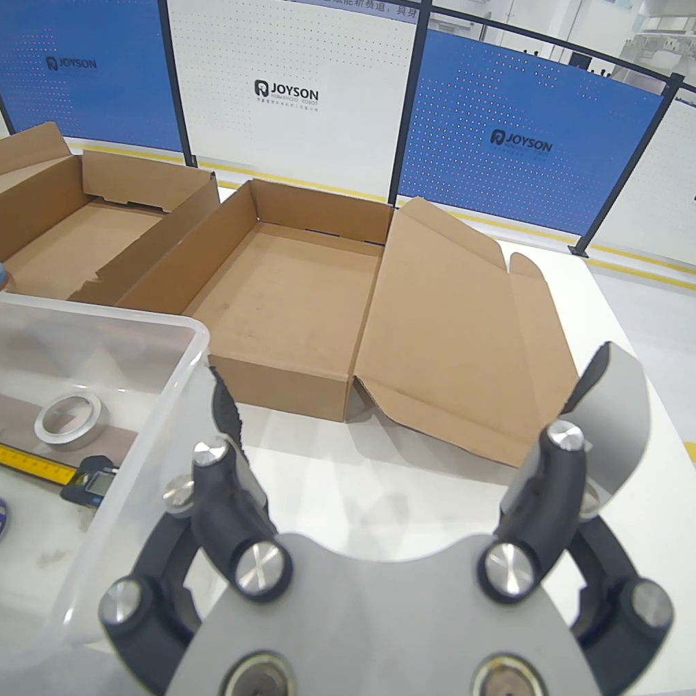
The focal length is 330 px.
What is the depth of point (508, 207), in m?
2.31
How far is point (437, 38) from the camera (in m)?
1.69
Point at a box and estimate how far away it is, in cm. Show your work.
Position in the image: (312, 297)
Endpoints: (159, 260), (571, 356)
Size in pixels = √((571 - 159)² + (356 - 260)²) = 423 px
Physical size ≈ 48.3 cm
Distance = focal length · physical size / size in pixels = 330 · 48.3 / 423 = 37.7 cm
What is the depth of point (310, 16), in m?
1.67
